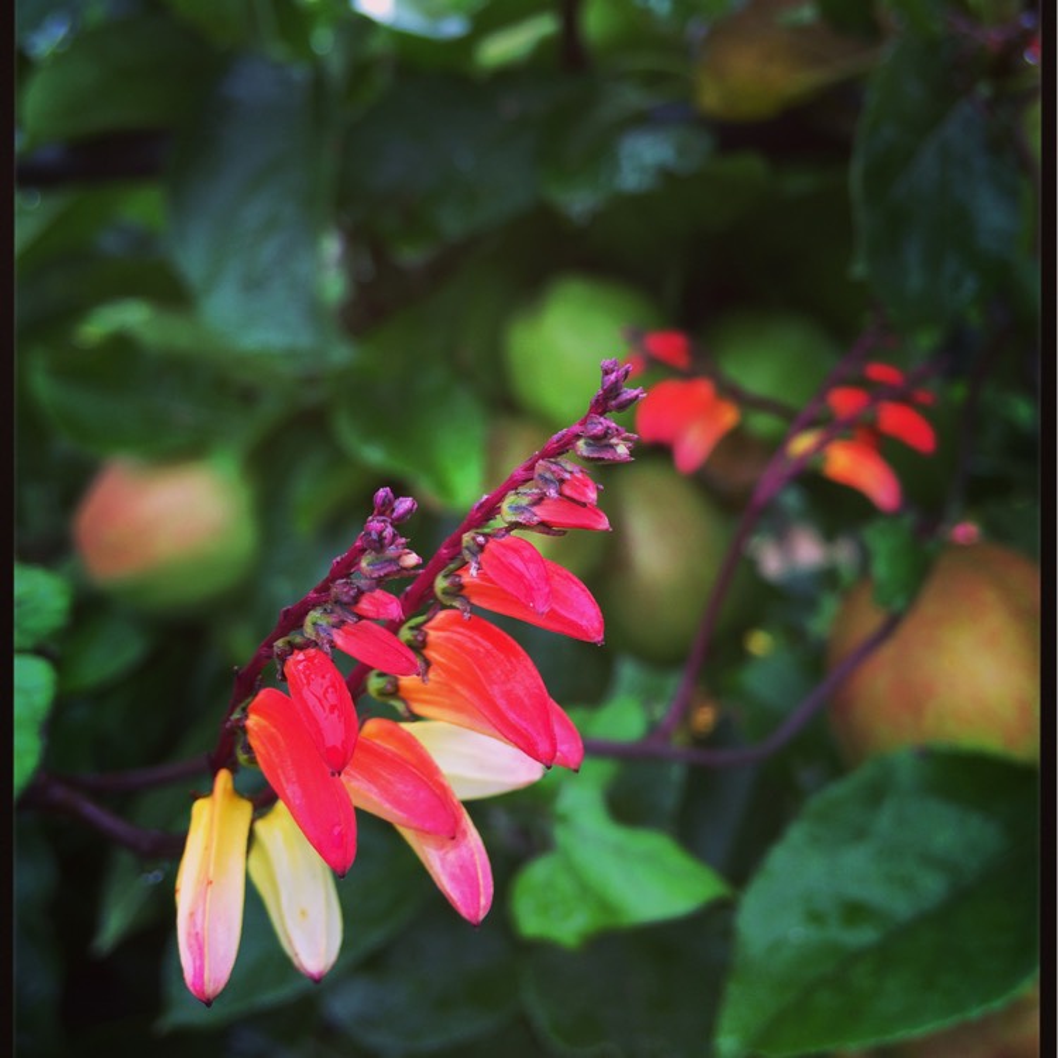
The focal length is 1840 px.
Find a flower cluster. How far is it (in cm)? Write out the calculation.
Position in the image: (430, 694)
Edge pixels: (193, 993), (639, 395)
Size in the image = √((639 − 193)² + (993 − 395)²) = 746 px
Physical size ≈ 7.8 cm
Depth = focal length × physical size / size in the image = 1840 × 7.8 / 746 = 19.2 cm
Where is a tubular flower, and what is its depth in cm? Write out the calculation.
Position in the image: (213, 888)
Edge pixels: (202, 1000), (225, 769)
Size in the image = √((225 − 202)² + (1000 − 769)²) = 232 px
Physical size ≈ 2.4 cm
Depth = focal length × physical size / size in the image = 1840 × 2.4 / 232 = 19.0 cm
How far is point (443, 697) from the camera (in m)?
0.199
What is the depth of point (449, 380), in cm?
28.1
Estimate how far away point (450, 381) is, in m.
0.281
